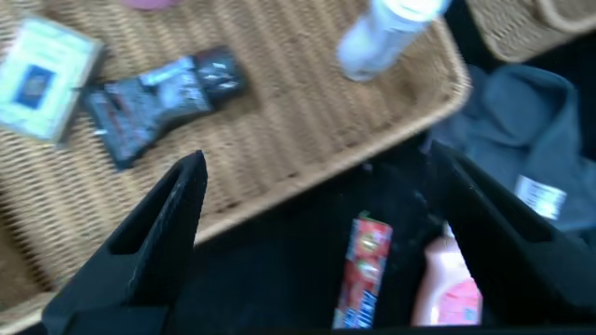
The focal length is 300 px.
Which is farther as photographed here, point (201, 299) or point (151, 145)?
point (201, 299)

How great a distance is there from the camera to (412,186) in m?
0.30

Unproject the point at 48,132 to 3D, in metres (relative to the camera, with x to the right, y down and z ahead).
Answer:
(-0.197, -0.027, 0.241)

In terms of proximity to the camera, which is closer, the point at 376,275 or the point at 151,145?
the point at 151,145

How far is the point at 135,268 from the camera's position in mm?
69

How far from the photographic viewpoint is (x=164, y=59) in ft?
0.90

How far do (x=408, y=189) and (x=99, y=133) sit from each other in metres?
0.28

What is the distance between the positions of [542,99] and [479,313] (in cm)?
19.6

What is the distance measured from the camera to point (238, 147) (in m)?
0.28

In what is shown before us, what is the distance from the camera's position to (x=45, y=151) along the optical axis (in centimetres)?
25.9

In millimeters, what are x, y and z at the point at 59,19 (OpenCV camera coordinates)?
(-208, -132, 266)

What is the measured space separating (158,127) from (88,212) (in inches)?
3.99

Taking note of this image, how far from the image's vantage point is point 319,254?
0.28 m

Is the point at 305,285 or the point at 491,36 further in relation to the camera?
the point at 491,36

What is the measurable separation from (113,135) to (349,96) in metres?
0.21

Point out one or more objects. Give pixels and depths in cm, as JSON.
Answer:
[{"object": "small packet", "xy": [42, 79], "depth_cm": 24.1}, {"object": "HI-CHEW stick", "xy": [366, 274], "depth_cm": 26.9}, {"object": "black squeeze tube", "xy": [164, 93], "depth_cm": 23.6}]

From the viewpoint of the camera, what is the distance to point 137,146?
0.802ft

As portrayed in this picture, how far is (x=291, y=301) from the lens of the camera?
27.8cm
